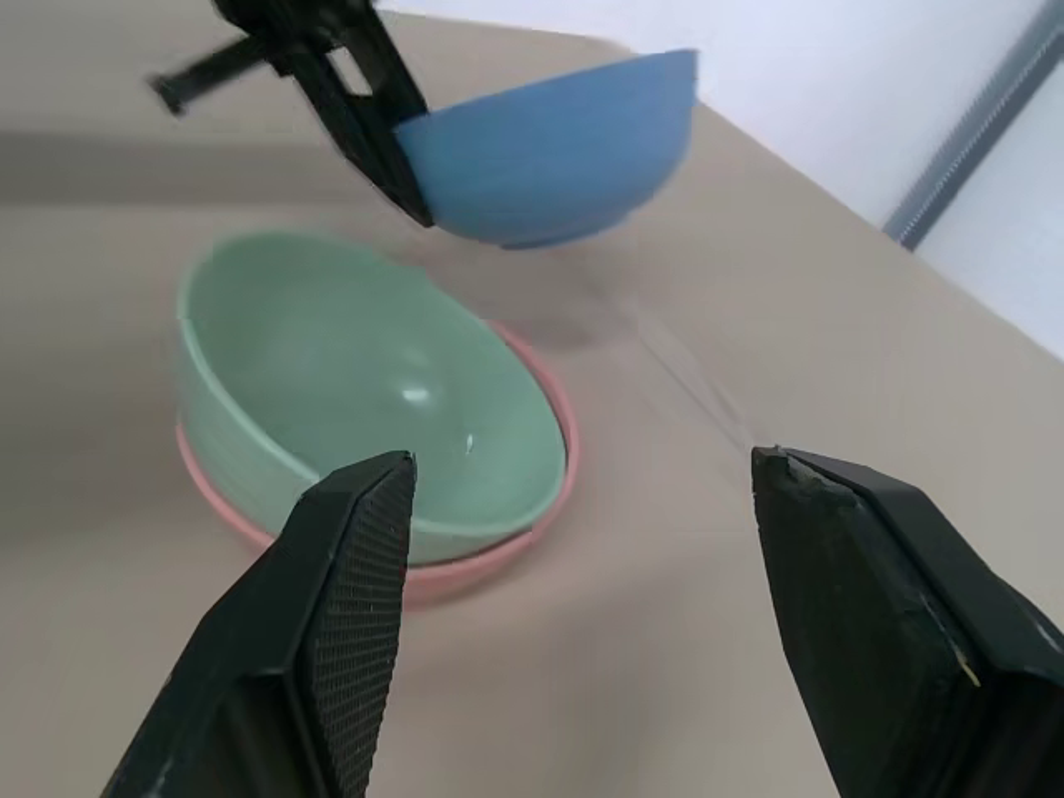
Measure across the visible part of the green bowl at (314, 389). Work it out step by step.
Actual size ≈ 14.1 cm
Endpoints: (180, 362), (562, 441)
Size in pixels = √((562 - 180)² + (441 - 362)²) = 390 px
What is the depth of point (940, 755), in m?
0.059
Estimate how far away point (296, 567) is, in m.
0.067
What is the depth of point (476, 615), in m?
0.242
